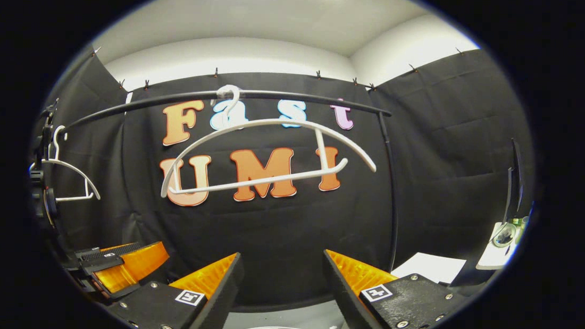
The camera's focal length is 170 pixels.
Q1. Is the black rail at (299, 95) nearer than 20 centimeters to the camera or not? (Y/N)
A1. N.

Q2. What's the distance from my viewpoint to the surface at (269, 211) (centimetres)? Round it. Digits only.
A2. 93

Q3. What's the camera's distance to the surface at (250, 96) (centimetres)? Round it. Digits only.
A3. 29

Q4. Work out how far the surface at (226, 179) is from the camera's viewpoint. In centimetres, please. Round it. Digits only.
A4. 88

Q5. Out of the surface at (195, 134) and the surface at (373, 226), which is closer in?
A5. surface at (195, 134)

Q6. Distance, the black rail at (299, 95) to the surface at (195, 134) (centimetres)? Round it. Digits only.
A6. 84

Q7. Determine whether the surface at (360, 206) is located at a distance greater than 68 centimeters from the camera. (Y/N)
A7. Y.

